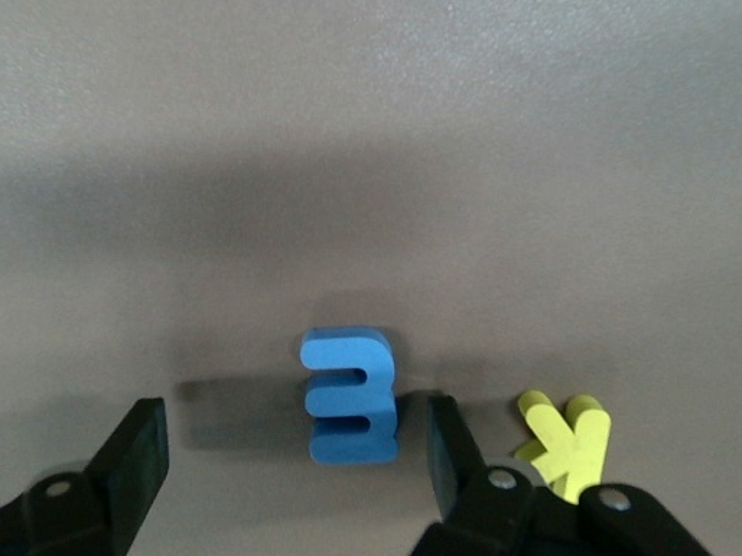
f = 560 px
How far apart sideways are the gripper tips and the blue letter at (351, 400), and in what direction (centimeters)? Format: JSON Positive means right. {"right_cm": 1.5}
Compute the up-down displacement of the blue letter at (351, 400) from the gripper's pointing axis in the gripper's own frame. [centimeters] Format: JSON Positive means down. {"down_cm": -1.2}
